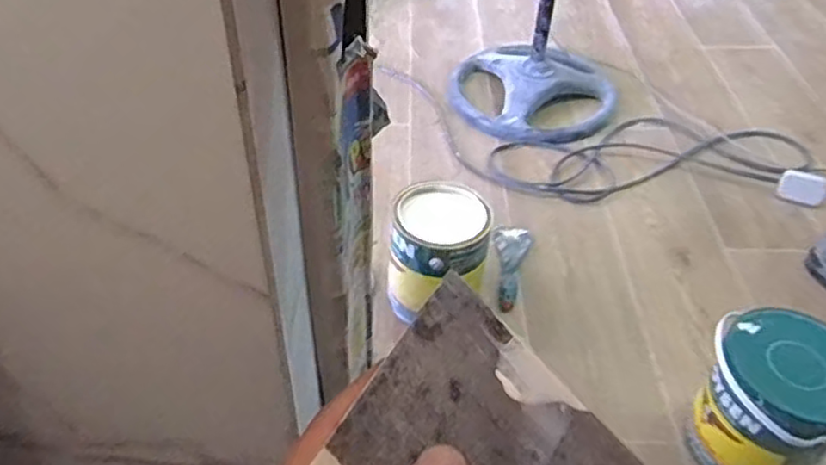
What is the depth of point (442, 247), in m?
1.09
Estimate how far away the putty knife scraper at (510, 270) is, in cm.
128.1
